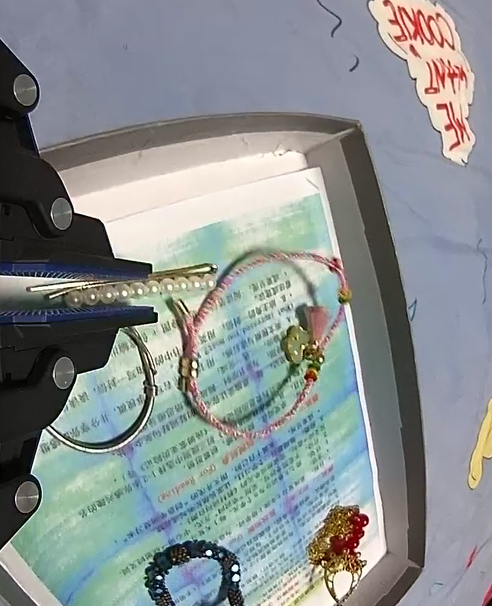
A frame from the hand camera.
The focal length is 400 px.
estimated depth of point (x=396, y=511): 225 mm
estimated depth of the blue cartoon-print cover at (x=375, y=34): 206 mm
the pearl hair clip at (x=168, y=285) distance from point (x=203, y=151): 49 mm
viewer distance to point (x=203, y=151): 135 mm
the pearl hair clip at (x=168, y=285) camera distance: 140 mm
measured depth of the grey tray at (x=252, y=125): 129 mm
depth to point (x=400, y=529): 228 mm
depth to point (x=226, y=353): 158 mm
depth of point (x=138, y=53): 127 mm
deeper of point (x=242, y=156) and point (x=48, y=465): point (x=242, y=156)
